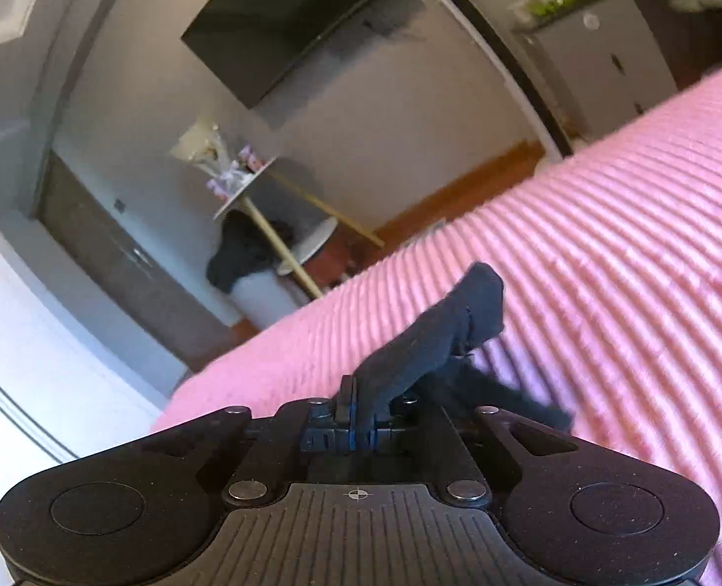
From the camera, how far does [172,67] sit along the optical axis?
1571 mm

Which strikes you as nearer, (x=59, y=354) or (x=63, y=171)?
(x=59, y=354)

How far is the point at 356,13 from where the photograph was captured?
1319mm

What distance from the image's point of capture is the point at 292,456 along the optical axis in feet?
0.225

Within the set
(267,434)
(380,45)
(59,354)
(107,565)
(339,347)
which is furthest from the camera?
(380,45)

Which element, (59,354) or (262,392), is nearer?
(262,392)

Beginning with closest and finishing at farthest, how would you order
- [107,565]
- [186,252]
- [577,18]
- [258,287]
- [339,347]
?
1. [107,565]
2. [339,347]
3. [577,18]
4. [258,287]
5. [186,252]

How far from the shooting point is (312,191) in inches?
77.79

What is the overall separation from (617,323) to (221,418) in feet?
0.605

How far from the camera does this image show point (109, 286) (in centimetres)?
287.3

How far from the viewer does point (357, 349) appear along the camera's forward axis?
31.5 centimetres

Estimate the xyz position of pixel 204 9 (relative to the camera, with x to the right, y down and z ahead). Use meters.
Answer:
(-0.734, -1.335, 1.252)

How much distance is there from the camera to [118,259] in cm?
267.3

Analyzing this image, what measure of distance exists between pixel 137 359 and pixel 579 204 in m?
3.578

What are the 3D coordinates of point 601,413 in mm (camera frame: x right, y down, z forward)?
(107, 54, 135)

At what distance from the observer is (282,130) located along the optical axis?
1767 millimetres

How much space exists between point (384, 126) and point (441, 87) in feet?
1.111

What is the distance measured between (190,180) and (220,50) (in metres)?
0.908

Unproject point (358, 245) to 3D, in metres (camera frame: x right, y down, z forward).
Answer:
(-0.015, -0.263, 2.042)

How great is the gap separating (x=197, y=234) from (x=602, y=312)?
2.542 metres

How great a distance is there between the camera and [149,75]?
1612mm

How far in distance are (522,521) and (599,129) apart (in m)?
1.386

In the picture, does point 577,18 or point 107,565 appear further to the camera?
point 577,18
